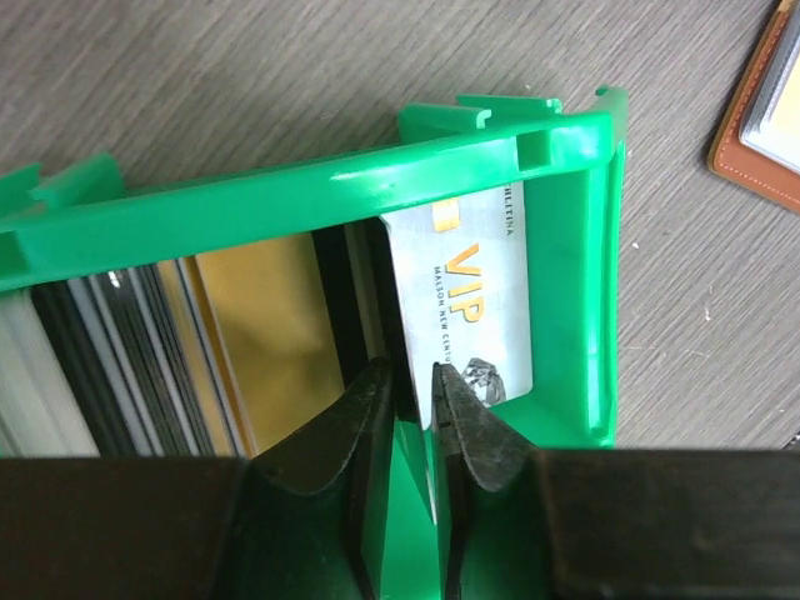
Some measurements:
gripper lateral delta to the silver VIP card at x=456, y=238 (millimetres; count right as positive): +14
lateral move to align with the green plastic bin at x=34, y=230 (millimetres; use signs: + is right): -53
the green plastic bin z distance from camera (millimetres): 77
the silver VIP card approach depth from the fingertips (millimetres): 37
